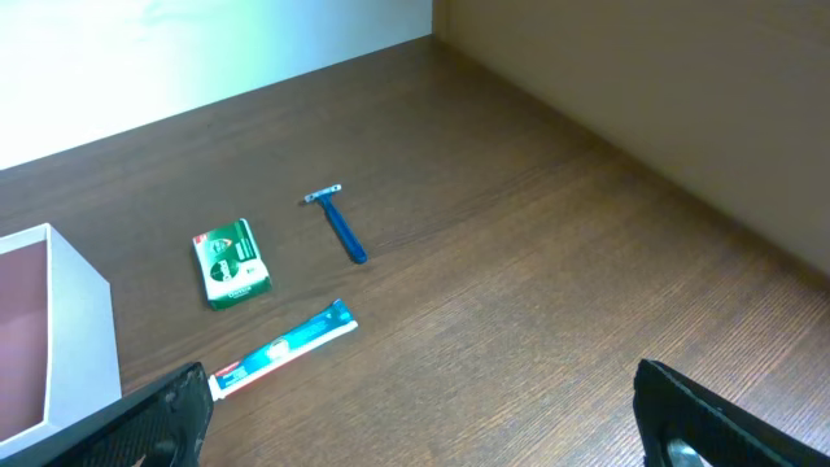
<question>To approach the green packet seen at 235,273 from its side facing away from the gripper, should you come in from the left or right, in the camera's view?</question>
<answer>left</answer>
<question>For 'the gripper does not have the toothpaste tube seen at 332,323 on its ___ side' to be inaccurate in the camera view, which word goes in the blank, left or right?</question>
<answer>left</answer>
